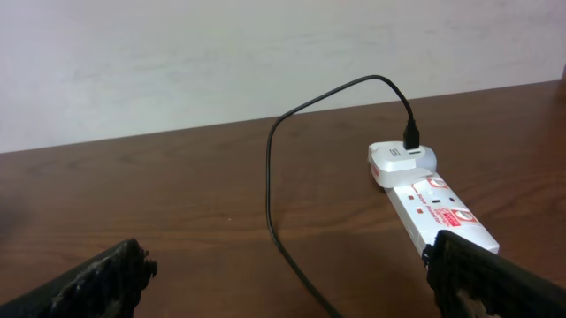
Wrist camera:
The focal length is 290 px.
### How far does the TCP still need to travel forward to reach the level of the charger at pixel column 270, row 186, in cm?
28.0 cm.

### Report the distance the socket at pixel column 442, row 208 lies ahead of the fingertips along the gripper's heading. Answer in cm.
17.1 cm.

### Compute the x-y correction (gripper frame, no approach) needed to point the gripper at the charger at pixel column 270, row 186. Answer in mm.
16 mm to the left, then 135 mm down.

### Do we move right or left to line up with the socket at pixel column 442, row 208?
Right.

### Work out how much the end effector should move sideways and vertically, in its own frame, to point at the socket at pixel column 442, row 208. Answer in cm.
16.3 cm to the right, then 9.5 cm down.

